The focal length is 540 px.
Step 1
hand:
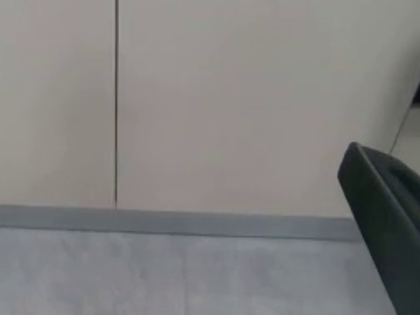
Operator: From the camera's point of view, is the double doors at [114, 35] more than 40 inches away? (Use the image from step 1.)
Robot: No
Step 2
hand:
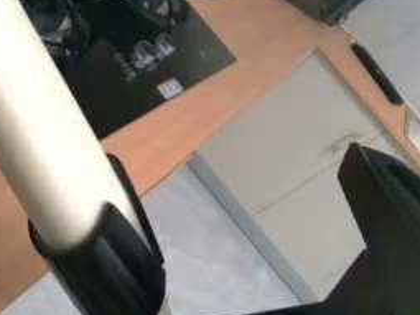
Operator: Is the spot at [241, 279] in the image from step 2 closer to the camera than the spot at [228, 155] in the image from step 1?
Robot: No
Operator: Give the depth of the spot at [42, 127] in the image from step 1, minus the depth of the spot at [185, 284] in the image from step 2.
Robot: -46.1 inches
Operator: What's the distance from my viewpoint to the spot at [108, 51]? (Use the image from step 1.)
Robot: Approx. 27.9 inches
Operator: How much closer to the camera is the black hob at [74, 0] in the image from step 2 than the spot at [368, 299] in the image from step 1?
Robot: 6.0 inches
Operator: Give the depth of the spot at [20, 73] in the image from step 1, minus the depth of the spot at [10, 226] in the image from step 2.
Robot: 7.6 inches
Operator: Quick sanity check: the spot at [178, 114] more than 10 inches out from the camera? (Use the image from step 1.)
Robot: Yes
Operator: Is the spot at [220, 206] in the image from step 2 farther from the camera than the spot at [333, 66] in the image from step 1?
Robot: Yes
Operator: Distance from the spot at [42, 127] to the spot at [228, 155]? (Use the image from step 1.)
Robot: Approx. 11.3 inches
